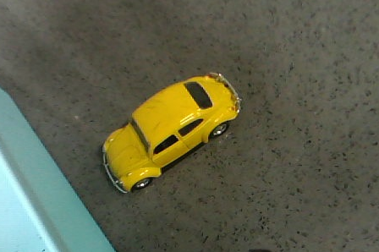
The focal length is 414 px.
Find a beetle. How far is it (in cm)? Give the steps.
Pixel: (170, 131)
Opposite edges: (106, 170), (231, 85)
Span in the image = √((231 − 106)² + (170 − 85)²) = 151 px
Actual span ≈ 11.2 cm
Depth = focal length × actual span ÷ span in the image = 414 × 11.2 ÷ 151 = 30.7 cm
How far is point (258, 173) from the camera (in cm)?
28.8
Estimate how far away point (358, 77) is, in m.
0.279
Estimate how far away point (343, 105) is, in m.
0.278
